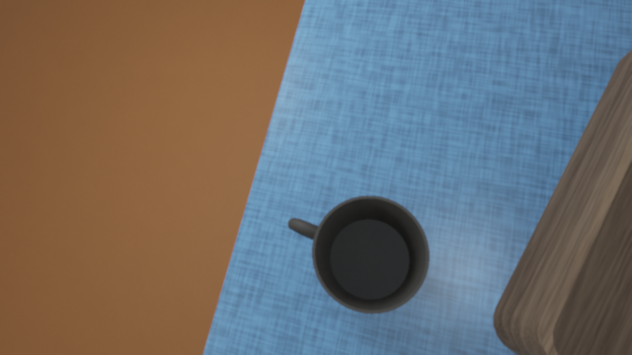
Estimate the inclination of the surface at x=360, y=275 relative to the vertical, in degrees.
about 90°
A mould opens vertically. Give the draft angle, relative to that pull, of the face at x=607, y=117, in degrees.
about 0°
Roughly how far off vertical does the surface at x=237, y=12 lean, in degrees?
about 90°
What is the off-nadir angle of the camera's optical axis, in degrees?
about 18°
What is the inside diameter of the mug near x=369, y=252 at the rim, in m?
about 0.08 m
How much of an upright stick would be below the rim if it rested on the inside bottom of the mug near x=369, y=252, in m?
about 0.08 m
